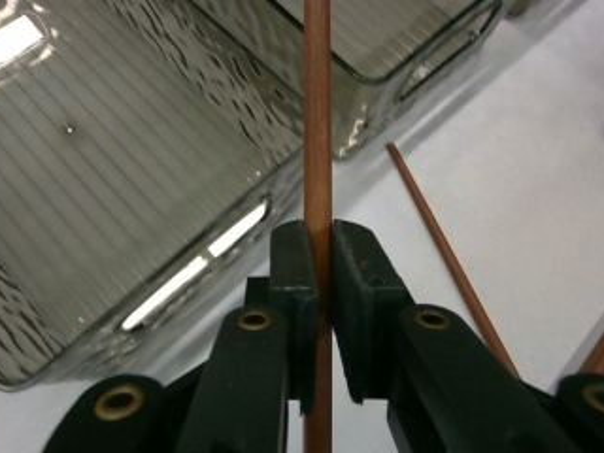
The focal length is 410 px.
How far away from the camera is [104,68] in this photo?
0.256 metres

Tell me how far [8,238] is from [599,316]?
1.083 feet

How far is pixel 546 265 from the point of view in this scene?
0.243 meters

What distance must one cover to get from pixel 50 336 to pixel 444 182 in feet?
0.769

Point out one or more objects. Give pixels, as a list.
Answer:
- chopstick [318, 142]

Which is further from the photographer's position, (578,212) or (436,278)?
(578,212)

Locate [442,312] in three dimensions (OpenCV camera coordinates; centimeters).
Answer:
(2.4, 1.5, 7.3)

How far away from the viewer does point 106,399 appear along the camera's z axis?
55 mm

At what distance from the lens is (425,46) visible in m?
0.190

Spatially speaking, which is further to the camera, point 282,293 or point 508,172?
point 508,172

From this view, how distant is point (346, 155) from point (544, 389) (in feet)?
0.540

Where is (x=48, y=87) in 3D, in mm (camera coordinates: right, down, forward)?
(-160, -87, 248)

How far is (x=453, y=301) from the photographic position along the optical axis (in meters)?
0.230

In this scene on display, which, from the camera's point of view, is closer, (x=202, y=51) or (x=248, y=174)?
(x=202, y=51)

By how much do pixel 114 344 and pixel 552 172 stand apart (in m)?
0.269

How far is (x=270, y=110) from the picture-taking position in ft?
0.664

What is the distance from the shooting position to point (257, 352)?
61 millimetres

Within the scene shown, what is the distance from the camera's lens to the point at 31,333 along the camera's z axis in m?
0.177
